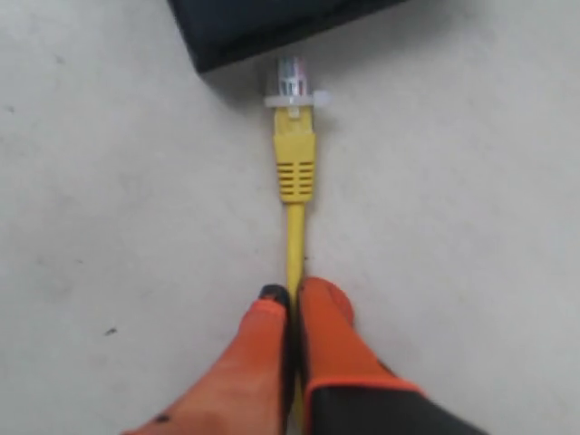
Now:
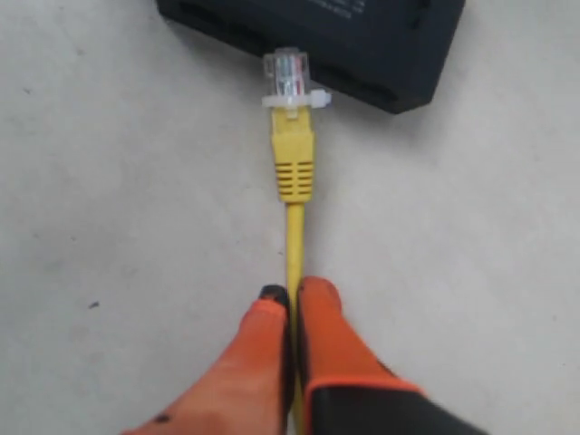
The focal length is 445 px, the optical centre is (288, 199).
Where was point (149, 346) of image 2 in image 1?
[169, 375]
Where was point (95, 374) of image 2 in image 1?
[114, 410]
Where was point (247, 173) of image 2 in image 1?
[258, 175]
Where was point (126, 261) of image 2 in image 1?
[135, 284]
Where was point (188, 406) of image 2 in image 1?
on the gripper
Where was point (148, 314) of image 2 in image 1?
[164, 341]
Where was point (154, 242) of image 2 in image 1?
[163, 261]
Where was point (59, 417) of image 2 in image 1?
out of view
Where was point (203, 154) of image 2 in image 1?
[207, 159]
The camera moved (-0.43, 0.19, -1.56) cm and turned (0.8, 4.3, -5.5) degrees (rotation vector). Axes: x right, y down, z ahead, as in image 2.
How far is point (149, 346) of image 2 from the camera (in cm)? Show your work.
Match in image 1: (169, 375)
Lens distortion: small
Without the rotation = (169, 375) rotated by (-0.8, -4.3, 5.5) degrees = (114, 372)
Parallax in x = 114 - 149 = -35 px
Pixels from centre = 114 - 288 = -174 px
Depth = (focal length * move right - pixels from centre * move ahead) / parallax = (445 * (-0.43) - (-174) * (-1.56)) / (-35) = (-191.35 - 271.44) / (-35) = -462.79 / (-35) = 13.2 cm
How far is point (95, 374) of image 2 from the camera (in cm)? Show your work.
Match in image 1: (114, 410)
Lens distortion: small
Without the rotation = (114, 410) rotated by (-0.8, -4.3, 5.5) degrees = (52, 405)
Parallax in x = 52 - 95 = -43 px
Pixels from centre = 52 - 288 = -236 px
Depth = (focal length * move right - pixels from centre * move ahead) / parallax = (445 * (-0.43) - (-236) * (-1.56)) / (-43) = (-191.35 - 368.16) / (-43) = -559.51 / (-43) = 13.0 cm
